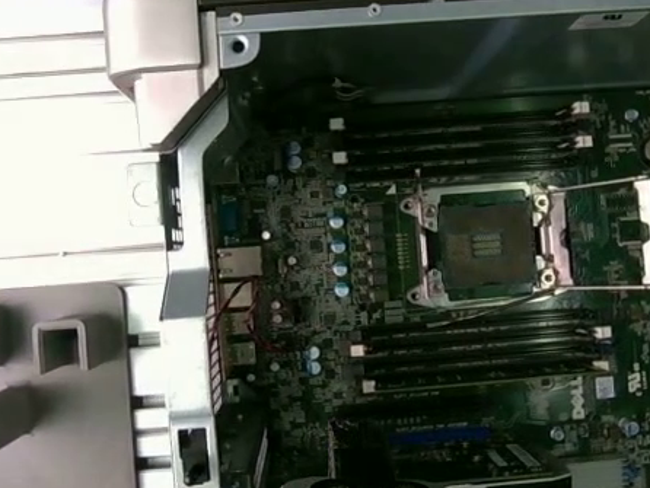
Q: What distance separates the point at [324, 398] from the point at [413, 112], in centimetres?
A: Approximately 18.4 cm.
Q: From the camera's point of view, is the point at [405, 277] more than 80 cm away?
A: No.
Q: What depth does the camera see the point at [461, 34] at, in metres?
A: Approximately 0.234 m.
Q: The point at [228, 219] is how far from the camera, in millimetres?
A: Approximately 344 mm.
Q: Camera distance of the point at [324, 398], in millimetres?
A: Approximately 352 mm.
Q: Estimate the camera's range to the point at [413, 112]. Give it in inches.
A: Approximately 14.1 in.
